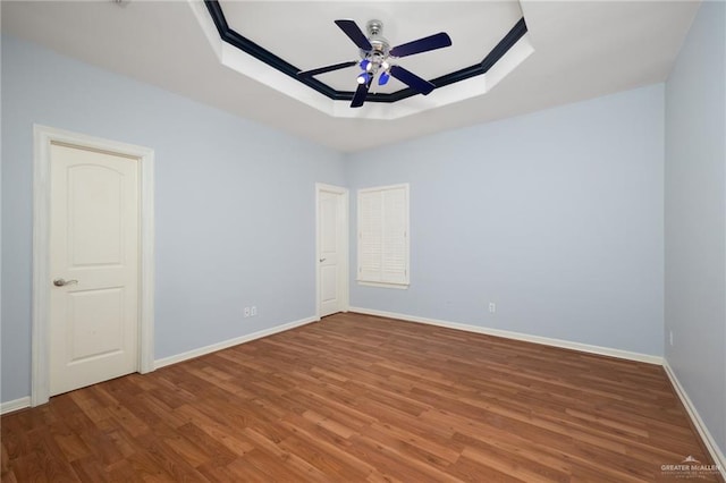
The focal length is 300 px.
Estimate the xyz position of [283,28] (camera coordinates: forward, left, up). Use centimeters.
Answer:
(267, 70, 186)

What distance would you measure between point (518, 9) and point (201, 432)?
393 cm

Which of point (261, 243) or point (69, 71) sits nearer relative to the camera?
point (69, 71)

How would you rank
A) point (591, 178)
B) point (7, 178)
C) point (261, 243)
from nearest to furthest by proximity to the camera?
point (7, 178) < point (591, 178) < point (261, 243)

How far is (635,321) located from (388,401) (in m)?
2.82

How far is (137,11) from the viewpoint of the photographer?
2131mm

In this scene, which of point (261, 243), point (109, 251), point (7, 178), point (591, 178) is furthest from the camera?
point (261, 243)

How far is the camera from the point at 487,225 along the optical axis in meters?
4.17

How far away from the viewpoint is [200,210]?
138 inches

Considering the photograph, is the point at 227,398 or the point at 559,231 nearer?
the point at 227,398

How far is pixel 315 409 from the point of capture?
234 cm

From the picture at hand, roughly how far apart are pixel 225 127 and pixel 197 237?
1.40 metres

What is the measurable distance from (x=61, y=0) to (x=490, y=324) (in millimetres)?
5087

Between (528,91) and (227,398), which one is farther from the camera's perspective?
(528,91)

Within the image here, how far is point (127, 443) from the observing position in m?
1.97

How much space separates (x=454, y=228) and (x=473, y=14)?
2613mm

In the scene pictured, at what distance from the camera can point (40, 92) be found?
247 centimetres

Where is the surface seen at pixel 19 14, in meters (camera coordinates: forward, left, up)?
(2.13, 2.40, 1.59)

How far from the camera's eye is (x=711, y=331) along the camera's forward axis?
189 centimetres

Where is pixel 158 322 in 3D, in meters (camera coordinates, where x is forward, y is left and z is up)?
(3.14, 2.11, -0.84)

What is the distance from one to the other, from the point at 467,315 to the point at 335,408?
2.61 m

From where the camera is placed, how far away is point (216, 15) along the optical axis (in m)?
2.46

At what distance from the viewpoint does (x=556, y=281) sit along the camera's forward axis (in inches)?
144
